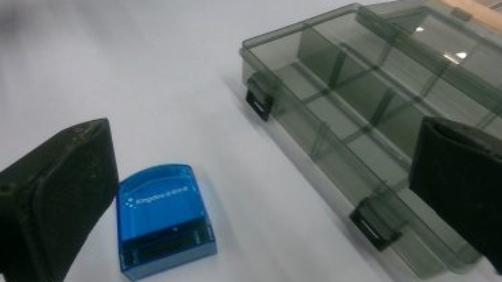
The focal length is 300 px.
Query: Tell me how wide the small blue translucent plastic case near (164,225) is. [mm] Roughly is fine.
Result: 48 mm
Query: What's the depth of the small blue translucent plastic case near (164,225) in this frame? [mm] Roughly is fine.
Result: 163 mm
